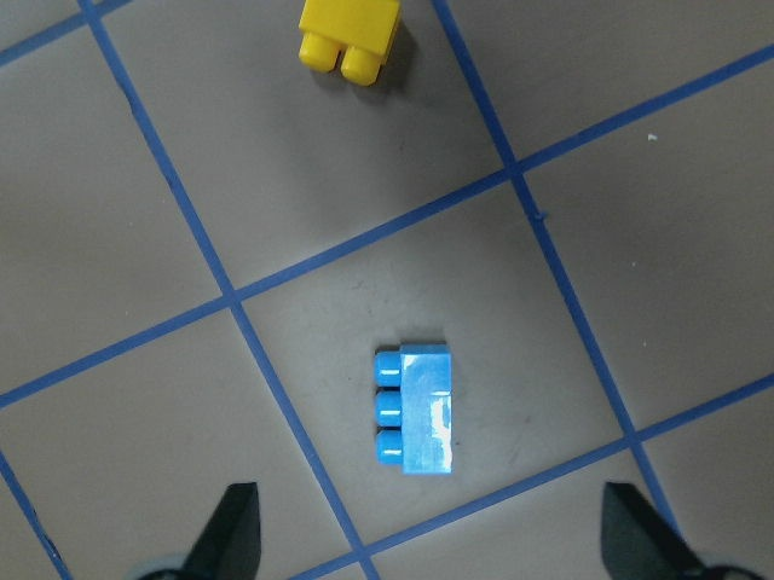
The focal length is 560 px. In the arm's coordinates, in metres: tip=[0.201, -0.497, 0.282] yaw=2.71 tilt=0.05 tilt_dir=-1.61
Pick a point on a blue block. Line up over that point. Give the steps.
Blue block: at (417, 410)
Where the gripper would land: (415, 341)
Offset right in the image ≈ 0.000 m
Offset up in the image ≈ -0.048 m
Image right, in the arm's axes = (cos(yaw), sin(yaw)) = (cos(2.71), sin(2.71)) = (-0.908, 0.418)
Image up, in the arm's axes = (-sin(yaw), cos(yaw)) = (-0.418, -0.908)
Move = offset right · image right + offset up · image up = 0.000 · (-0.908, 0.418) + (-0.048) · (-0.418, -0.908) = (0.020, 0.044) m
New position = tip + move = (0.201, -0.497) + (0.020, 0.044) = (0.221, -0.453) m
Distance to move = √(0.020² + 0.044²) = 0.048 m
Already lined up (within 0.02 m)? 0.048 ≥ 0.02, so no
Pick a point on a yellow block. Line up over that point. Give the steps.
Yellow block: at (352, 29)
Where the gripper would land: (415, 341)
Offset right in the image ≈ -0.041 m
Offset up in the image ≈ 0.222 m
Image right, in the arm's axes = (cos(yaw), sin(yaw)) = (cos(2.71), sin(2.71)) = (-0.908, 0.418)
Image up, in the arm's axes = (-sin(yaw), cos(yaw)) = (-0.418, -0.908)
Move = offset right · image right + offset up · image up = -0.041 · (-0.908, 0.418) + 0.222 · (-0.418, -0.908) = (-0.056, -0.219) m
New position = tip + move = (0.201, -0.497) + (-0.056, -0.219) = (0.145, -0.716) m
Distance to move = √((-0.056)² + (-0.219)²) = 0.226 m
Already lined up (within 0.02 m)? 0.226 ≥ 0.02, so no
